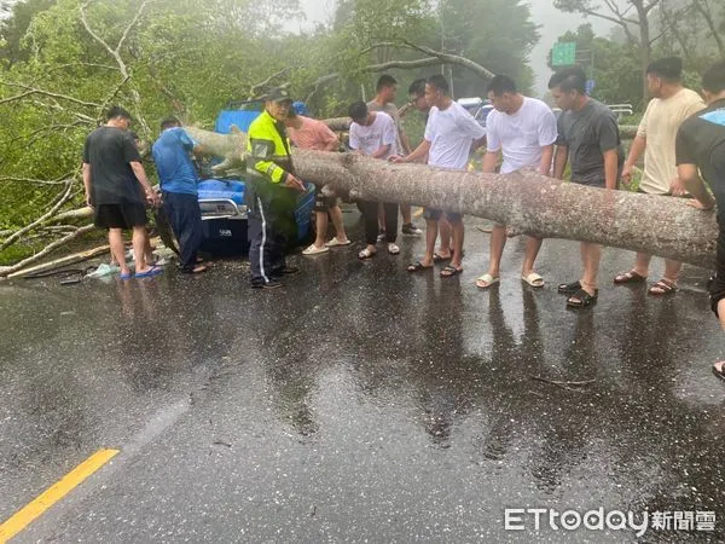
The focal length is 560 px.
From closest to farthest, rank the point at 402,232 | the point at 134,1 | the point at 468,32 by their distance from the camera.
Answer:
the point at 402,232
the point at 134,1
the point at 468,32

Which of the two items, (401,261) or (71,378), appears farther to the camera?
(401,261)

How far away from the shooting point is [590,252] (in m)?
4.58

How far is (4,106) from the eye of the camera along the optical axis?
8266 millimetres

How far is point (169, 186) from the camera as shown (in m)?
6.06

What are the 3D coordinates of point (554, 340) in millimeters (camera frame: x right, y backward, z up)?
(1329, -3918, -474)

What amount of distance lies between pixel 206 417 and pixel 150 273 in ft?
11.9

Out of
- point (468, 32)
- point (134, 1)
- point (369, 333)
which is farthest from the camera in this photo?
point (468, 32)

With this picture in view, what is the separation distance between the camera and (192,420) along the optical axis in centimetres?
318

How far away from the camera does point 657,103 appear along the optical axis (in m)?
4.35

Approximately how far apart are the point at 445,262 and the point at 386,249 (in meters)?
0.93

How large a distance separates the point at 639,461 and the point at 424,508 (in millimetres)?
1042

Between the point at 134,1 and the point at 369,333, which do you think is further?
the point at 134,1

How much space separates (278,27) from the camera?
1445 cm

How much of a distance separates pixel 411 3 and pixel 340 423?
1385 cm

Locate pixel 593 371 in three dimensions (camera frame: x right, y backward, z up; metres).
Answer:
(1.41, -3.44, -0.61)

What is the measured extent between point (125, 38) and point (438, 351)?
810 cm

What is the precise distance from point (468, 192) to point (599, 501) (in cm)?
277

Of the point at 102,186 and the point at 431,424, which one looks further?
the point at 102,186

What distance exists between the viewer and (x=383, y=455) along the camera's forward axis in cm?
274

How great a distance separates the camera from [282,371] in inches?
147

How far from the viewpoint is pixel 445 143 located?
542cm

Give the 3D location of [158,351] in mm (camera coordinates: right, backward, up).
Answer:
(-1529, -4238, -594)
